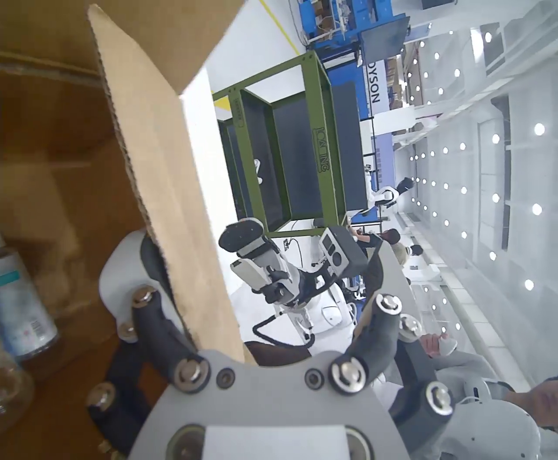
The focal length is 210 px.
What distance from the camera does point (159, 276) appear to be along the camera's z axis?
91mm

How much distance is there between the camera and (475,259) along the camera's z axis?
17.447 ft

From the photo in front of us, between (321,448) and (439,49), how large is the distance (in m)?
7.564

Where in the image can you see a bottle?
(23, 300)

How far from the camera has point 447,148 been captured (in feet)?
18.672

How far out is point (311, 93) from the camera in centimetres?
76.4

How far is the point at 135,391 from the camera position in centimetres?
7.0

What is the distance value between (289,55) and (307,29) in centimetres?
144.0

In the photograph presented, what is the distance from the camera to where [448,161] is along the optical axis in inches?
223.95

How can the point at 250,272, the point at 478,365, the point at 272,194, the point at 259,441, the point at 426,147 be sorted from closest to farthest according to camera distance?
the point at 259,441
the point at 250,272
the point at 478,365
the point at 272,194
the point at 426,147

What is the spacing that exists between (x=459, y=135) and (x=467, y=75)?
1.552 meters

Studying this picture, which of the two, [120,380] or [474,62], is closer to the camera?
[120,380]

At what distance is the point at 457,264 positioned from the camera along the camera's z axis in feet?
18.698

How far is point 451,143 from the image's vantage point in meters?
5.506

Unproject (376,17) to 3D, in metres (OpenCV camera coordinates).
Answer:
(1.730, -3.577, 3.152)

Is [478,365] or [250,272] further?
[478,365]

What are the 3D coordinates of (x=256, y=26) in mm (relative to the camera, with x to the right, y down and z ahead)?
(-162, -2123, 2030)

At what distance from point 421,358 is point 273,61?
308.3cm
